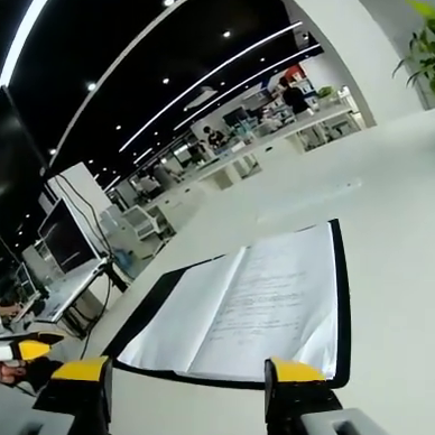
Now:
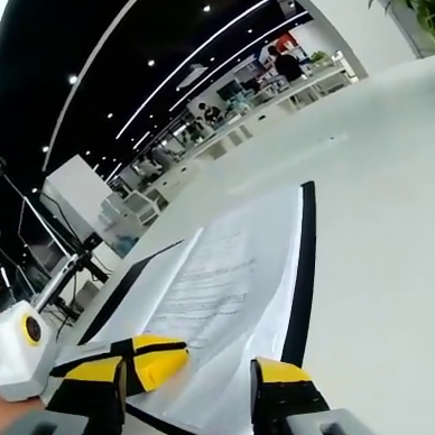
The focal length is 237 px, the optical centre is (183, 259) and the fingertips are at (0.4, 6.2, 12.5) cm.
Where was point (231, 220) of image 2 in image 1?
[275, 242]
